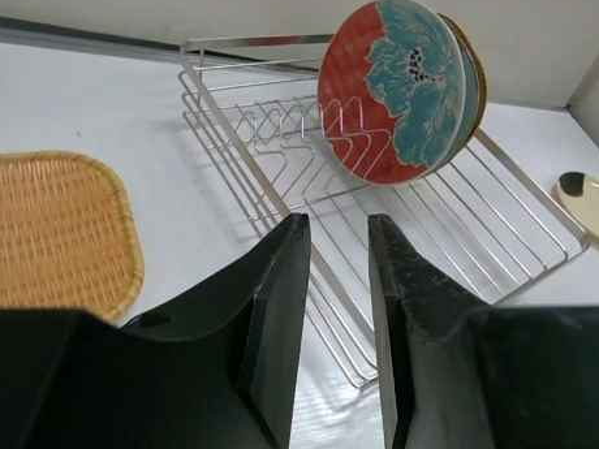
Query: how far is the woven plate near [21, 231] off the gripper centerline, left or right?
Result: 277 mm to the left
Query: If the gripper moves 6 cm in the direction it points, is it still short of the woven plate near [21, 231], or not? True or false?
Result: true
